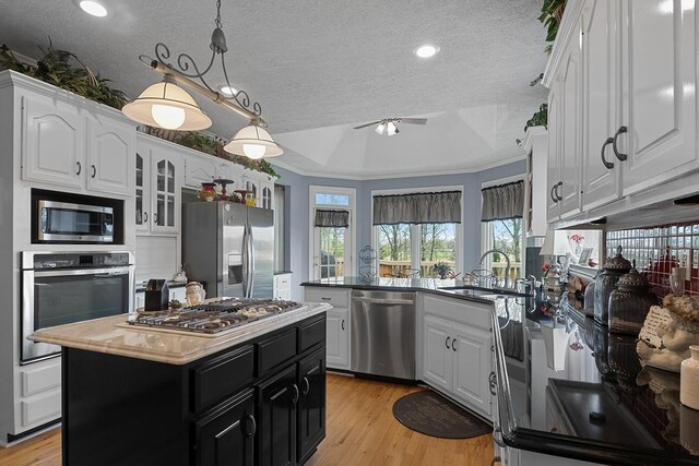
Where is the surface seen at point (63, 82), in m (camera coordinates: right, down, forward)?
(-1.95, -1.03, 2.64)

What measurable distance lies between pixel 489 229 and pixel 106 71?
202 inches

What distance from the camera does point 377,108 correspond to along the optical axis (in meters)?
3.67

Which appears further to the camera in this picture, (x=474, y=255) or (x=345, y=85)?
(x=474, y=255)

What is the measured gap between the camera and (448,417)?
9.39 feet

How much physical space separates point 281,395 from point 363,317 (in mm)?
1758

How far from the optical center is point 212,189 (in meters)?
3.92

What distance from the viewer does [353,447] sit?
245 cm

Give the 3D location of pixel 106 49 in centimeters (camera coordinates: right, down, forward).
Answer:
(-166, -125, 264)

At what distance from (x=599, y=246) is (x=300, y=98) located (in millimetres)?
2590

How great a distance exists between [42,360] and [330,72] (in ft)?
9.14

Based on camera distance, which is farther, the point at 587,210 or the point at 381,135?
the point at 381,135

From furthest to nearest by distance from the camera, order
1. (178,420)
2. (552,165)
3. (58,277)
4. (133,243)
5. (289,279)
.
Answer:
(289,279) > (133,243) > (58,277) > (552,165) > (178,420)

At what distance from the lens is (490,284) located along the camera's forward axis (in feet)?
12.0

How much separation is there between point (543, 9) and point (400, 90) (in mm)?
1469

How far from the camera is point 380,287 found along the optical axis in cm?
349

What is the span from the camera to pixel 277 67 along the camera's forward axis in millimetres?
2852

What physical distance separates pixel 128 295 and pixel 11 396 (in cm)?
91

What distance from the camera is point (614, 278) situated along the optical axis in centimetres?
172

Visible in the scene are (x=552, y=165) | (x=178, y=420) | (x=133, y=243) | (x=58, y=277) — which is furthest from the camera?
(x=133, y=243)

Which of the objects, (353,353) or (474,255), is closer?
(353,353)

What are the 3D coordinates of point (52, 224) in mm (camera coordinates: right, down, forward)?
(-1971, -58, 2574)

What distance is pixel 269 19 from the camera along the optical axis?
7.38ft
